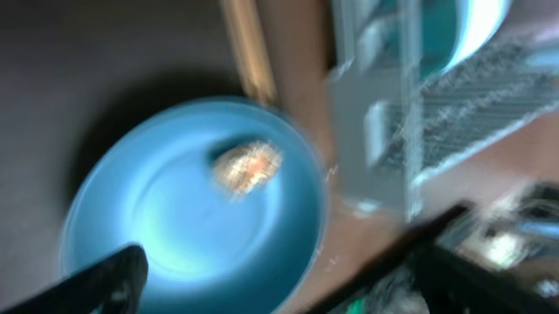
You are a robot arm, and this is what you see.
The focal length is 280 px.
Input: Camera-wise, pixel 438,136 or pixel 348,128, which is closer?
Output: Pixel 348,128.
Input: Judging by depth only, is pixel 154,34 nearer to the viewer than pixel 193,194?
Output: Yep.
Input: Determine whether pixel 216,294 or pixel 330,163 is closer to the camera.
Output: Pixel 216,294.
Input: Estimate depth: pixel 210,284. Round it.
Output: 0.27 meters.
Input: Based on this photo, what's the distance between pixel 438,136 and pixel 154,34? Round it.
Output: 0.39 meters.
